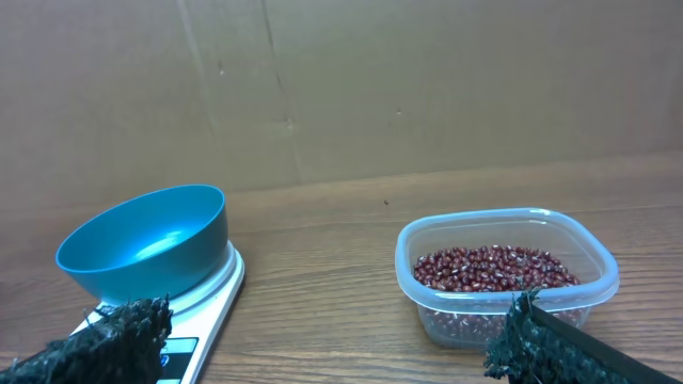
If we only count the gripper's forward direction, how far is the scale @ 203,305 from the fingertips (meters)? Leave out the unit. 0.199
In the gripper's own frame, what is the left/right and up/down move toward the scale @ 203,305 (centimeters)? left: 13.9 and down: 18.2
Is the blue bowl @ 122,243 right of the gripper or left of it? left
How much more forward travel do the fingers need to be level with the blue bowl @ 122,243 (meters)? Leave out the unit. 0.275
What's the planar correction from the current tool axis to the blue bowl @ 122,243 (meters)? left: 0.261 and down: 0.158
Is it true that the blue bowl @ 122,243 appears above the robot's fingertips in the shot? yes
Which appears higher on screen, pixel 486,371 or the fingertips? the fingertips
